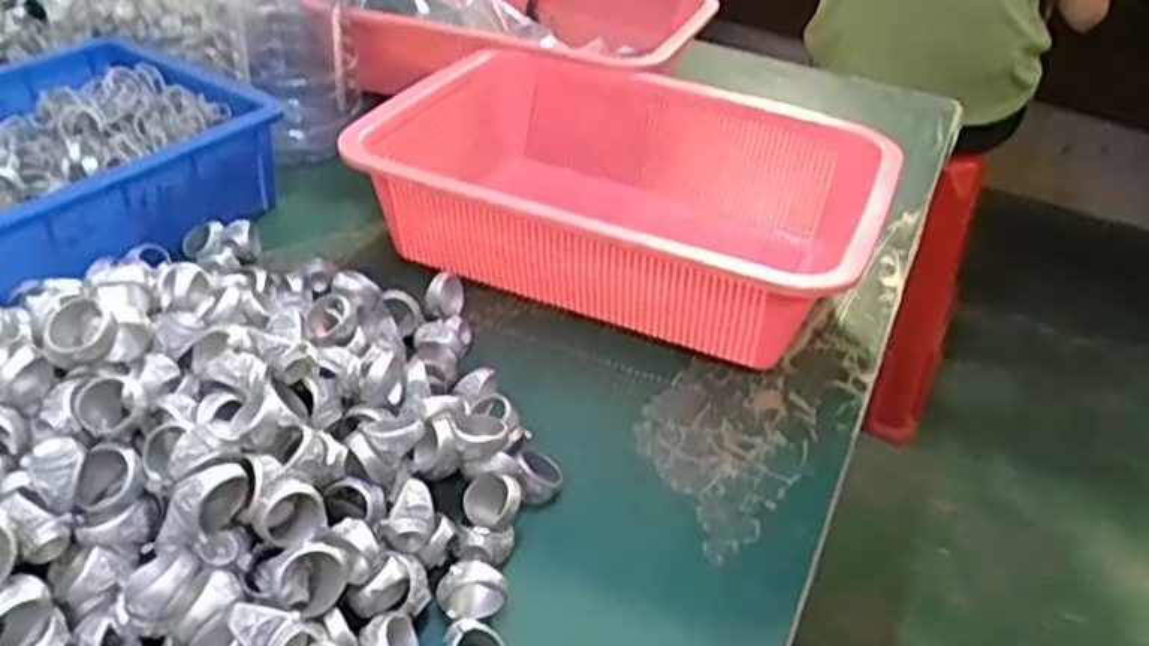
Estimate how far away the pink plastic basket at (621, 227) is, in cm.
59.9
